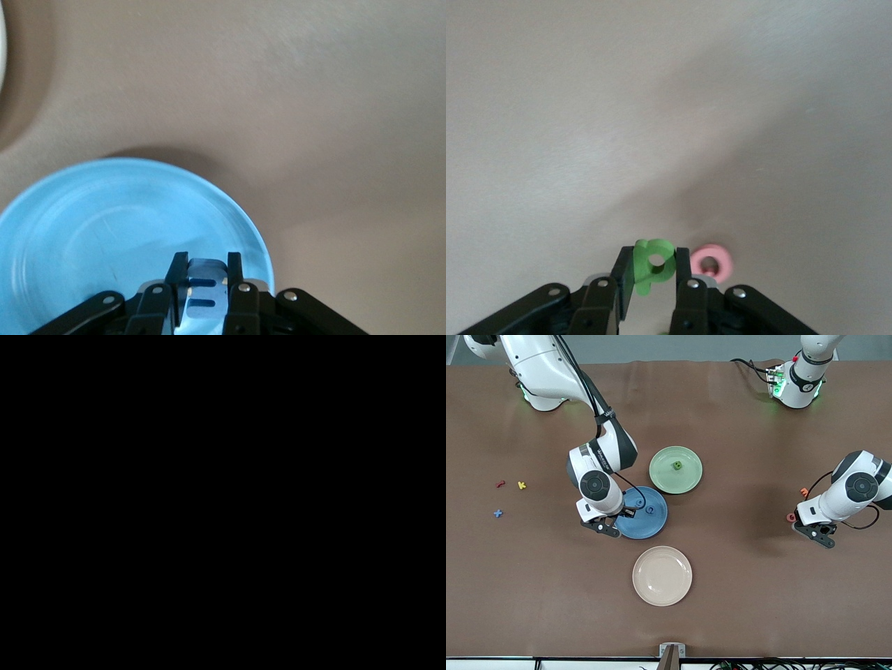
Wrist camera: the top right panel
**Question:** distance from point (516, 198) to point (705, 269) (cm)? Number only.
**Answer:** 16.3

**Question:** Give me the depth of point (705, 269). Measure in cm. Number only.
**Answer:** 21.9

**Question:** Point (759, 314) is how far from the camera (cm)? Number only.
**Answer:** 9.6

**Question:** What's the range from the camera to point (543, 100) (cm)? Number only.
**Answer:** 20.2

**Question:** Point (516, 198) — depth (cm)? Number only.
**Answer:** 21.7

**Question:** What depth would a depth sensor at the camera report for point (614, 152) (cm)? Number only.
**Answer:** 20.7

